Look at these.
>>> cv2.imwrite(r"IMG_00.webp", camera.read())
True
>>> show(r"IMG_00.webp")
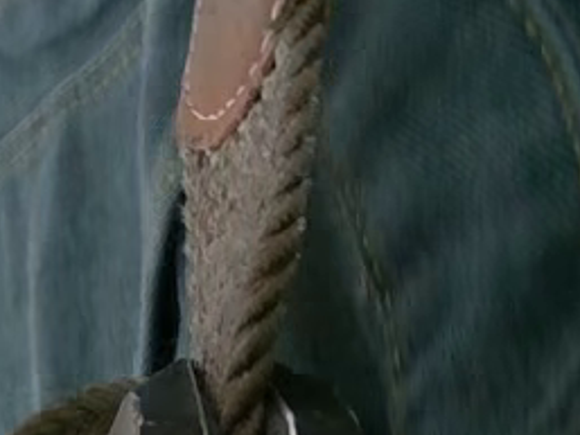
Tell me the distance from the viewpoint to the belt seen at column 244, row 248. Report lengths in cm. approx. 9.0 cm
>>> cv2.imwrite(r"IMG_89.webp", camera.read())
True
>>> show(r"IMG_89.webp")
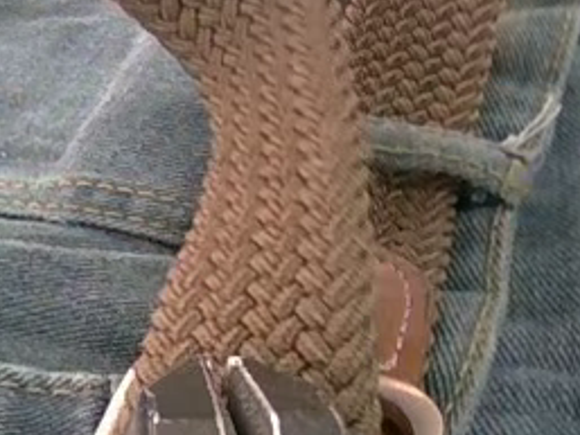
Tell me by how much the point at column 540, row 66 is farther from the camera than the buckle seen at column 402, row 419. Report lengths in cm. approx. 7.9 cm
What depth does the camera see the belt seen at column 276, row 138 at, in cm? approx. 12.7 cm
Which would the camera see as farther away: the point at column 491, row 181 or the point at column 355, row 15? the point at column 355, row 15
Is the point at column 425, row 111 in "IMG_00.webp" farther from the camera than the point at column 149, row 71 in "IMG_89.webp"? no
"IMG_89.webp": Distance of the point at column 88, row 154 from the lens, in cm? approx. 17.9 cm
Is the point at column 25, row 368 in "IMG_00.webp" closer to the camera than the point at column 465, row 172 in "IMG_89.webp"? no
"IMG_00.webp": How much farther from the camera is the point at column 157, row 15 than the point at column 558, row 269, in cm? approx. 8.1 cm
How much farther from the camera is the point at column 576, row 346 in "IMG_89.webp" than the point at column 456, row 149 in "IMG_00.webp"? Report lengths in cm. 2.2 cm
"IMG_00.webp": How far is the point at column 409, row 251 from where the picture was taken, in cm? approx. 12.2 cm
